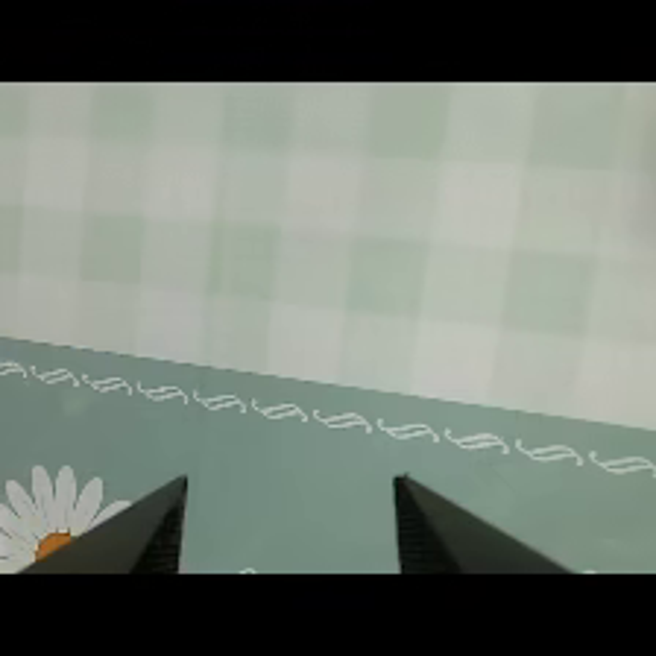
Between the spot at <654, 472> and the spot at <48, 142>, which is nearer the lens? the spot at <654, 472>
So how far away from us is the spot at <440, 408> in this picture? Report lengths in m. 0.358m
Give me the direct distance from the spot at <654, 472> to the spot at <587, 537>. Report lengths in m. 0.046m
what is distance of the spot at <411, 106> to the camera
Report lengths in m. 0.344m
